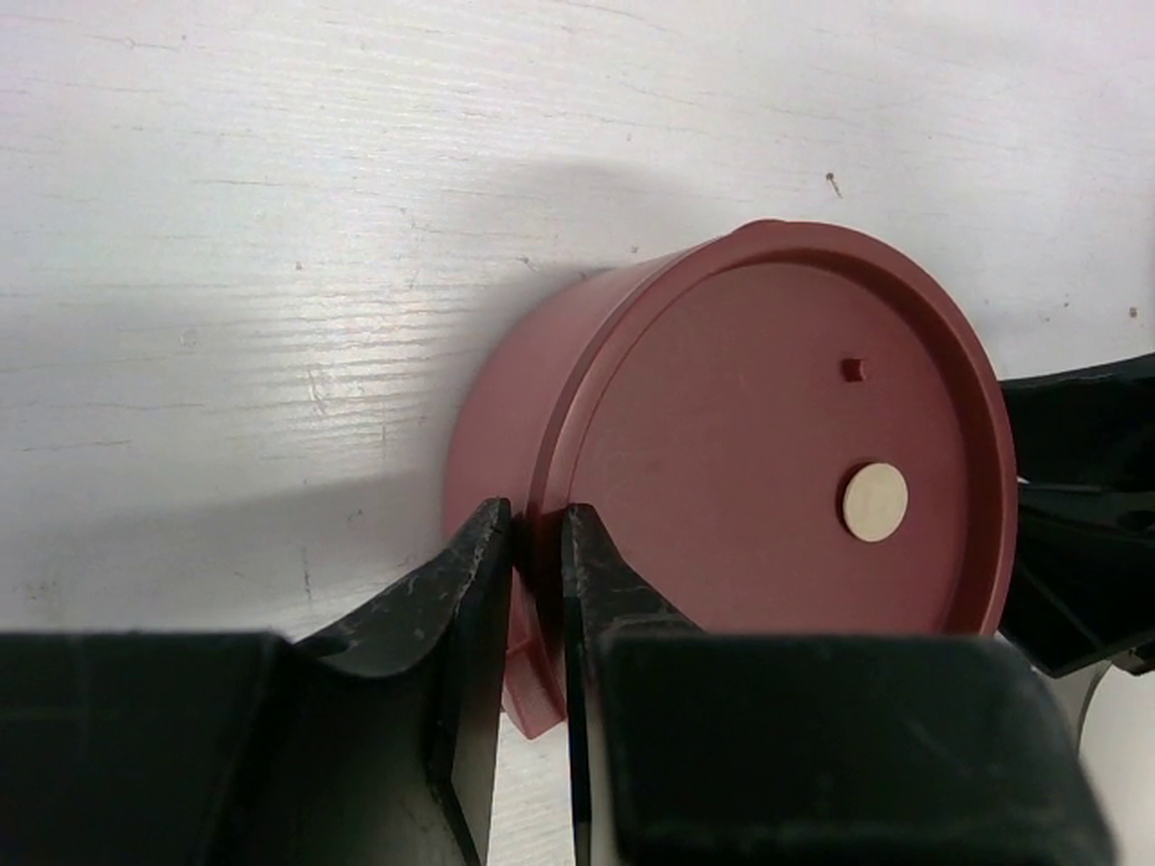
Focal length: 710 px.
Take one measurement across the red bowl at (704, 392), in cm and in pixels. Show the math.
True size: about 15.5 cm
Opposite edges: (444, 524), (1000, 399)
Size in pixels = sqrt((1000 - 444)^2 + (524 - 399)^2) = 570 px
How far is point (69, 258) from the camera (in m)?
0.159
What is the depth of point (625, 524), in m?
0.157
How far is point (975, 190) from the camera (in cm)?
29.0
